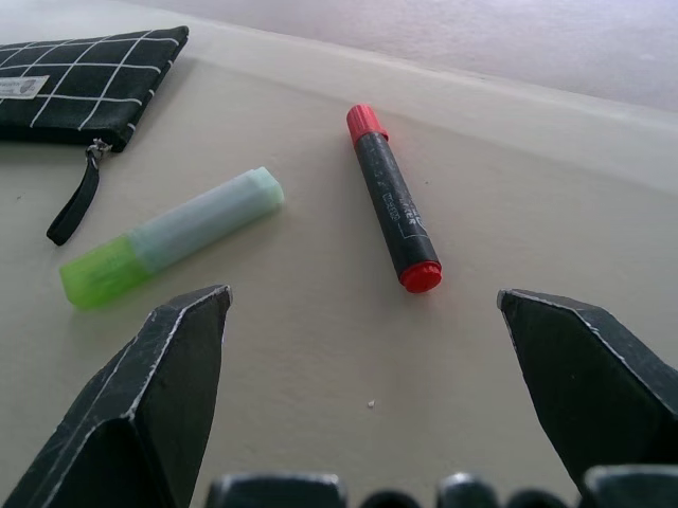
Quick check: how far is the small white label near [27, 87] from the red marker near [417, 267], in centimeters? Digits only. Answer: 30
